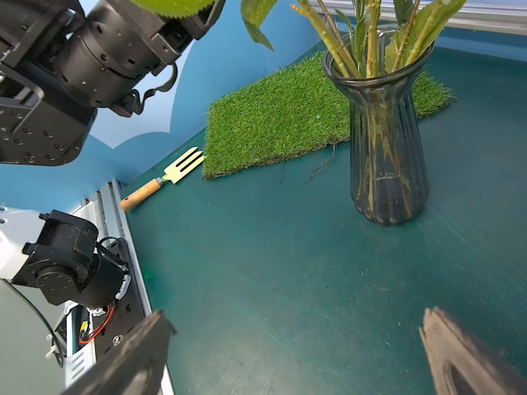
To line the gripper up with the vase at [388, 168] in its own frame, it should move 11.2 cm right and 3.8 cm down.
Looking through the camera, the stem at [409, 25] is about 24.6 cm away.
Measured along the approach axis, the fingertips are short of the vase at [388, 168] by 22.4 cm.
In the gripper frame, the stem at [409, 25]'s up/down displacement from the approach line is 9.9 cm up.
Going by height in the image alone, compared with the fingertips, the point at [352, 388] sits lower.
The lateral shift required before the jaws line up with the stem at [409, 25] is 10.7 cm right.
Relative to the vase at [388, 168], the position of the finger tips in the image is lower.
